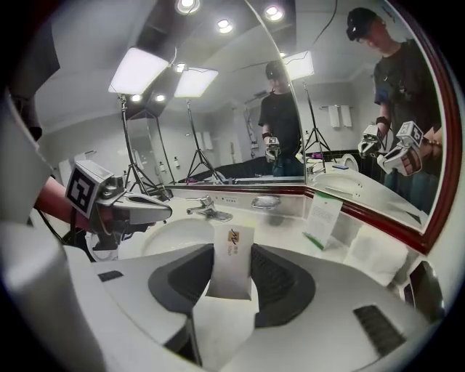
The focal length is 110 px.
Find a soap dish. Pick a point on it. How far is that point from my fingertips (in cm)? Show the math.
Where the fingertips would meet: pixel (228, 239), depth ≈ 10.7 cm
Soap dish: pixel (266, 203), depth ≈ 40.6 cm
Ahead = object depth − fingertip depth = 40.6 − 10.7 = 29.9 cm
Right of the fingertips ≈ 12.7 cm
Down from the fingertips ≈ 0.3 cm
Total distance = √(ahead² + right² + down²) = √(29.9² + 12.7² + 0.3²) = 32.5 cm
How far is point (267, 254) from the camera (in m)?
0.08
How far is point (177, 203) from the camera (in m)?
0.88
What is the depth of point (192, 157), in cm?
182.5
